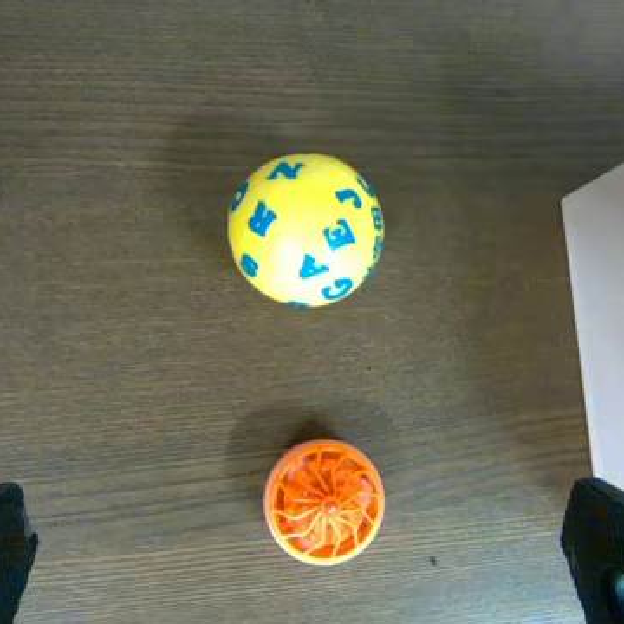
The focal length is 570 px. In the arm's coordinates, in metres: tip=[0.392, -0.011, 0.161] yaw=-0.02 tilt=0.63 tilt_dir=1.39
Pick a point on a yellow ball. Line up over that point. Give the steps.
Yellow ball: pixel (304, 210)
Where the gripper would land: (258, 447)
Offset right in the picture ≈ 0.012 m
Offset up in the picture ≈ 0.093 m
Picture right, in the arm's axes = (cos(yaw), sin(yaw)) = (cos(-0.02), sin(-0.02)) = (1.000, -0.020)
Picture up, in the arm's axes = (-sin(yaw), cos(yaw)) = (0.020, 1.000)
Move = offset right × picture right + offset up × picture up = 0.012 × (1.000, -0.020) + 0.093 × (0.020, 1.000) = (0.014, 0.093) m
Goal = tip + move = (0.392, -0.011) + (0.014, 0.093) = (0.406, 0.082) m
Length of the move = √(0.014² + 0.093²) = 0.094 m
Lined up before moving (within 0.02 m)? 0.094 ≥ 0.02, so no
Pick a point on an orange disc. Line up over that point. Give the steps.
Orange disc: pixel (323, 494)
Where the gripper would land: (258, 447)
Offset right in the picture ≈ 0.026 m
Offset up in the picture ≈ -0.017 m
Picture right, in the arm's axes = (cos(yaw), sin(yaw)) = (cos(-0.02), sin(-0.02)) = (1.000, -0.020)
Picture up, in the arm's axes = (-sin(yaw), cos(yaw)) = (0.020, 1.000)
Move = offset right × picture right + offset up × picture up = 0.026 × (1.000, -0.020) + (-0.017) × (0.020, 1.000) = (0.026, -0.018) m
Goal = tip + move = (0.392, -0.011) + (0.026, -0.018) = (0.418, -0.029) m
Length of the move = √(0.026² + (-0.018)²) = 0.032 m
Lined up before moving (within 0.02 m)? 0.032 ≥ 0.02, so no
